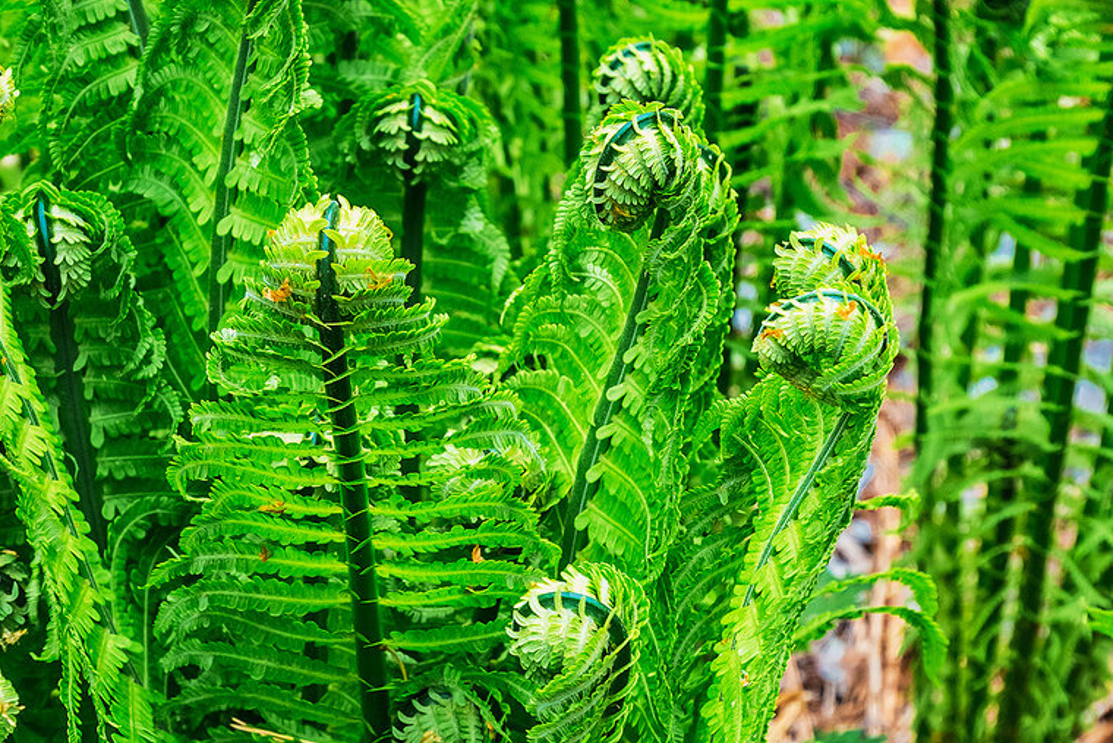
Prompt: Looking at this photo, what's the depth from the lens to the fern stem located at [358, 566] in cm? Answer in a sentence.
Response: The estimated depth of the fern stem located at [358, 566] from the camera is 76.5 cm.

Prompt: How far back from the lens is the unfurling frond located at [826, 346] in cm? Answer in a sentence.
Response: The unfurling frond located at [826, 346] is at a depth of 72.1 cm.

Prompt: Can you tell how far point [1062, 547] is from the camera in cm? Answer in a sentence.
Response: The depth at point [1062, 547] is 124.6 cm.

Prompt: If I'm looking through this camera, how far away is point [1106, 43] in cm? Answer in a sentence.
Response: Point [1106, 43] appears at a camera distance of 104.2 cm.

